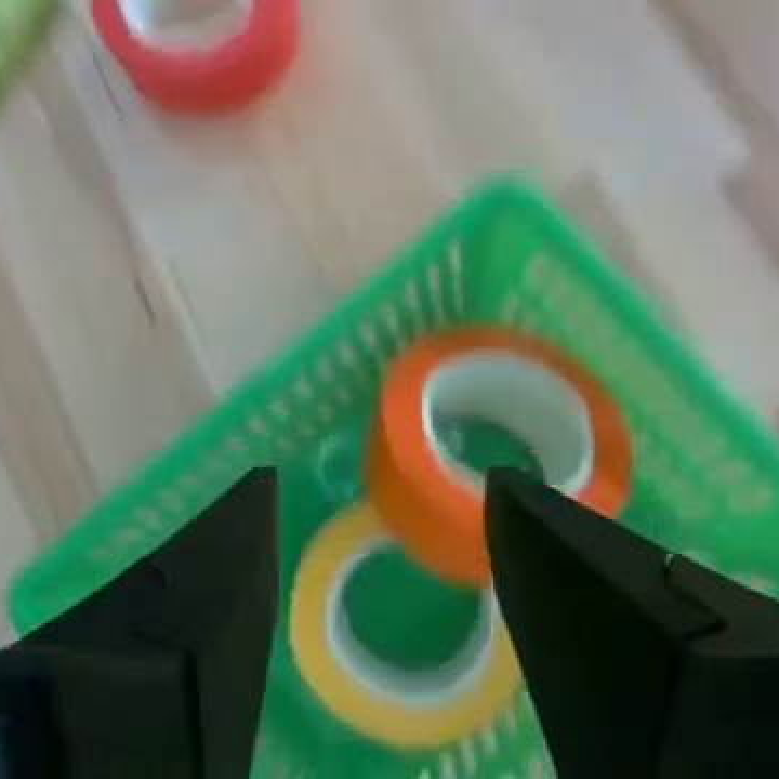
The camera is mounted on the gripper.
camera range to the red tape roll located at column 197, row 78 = 8.2 inches
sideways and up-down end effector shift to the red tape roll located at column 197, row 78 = left by 2.0 inches; up by 2.7 inches
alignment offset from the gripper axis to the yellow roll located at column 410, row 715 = right by 0.4 inches; down by 3.4 inches
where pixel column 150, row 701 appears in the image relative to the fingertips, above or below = below
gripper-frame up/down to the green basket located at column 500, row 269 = up by 0.8 inches
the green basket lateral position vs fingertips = right by 1.3 inches
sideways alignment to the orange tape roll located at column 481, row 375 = right by 1.0 inches
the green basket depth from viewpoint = 7.0 inches
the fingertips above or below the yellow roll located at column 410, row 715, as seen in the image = above
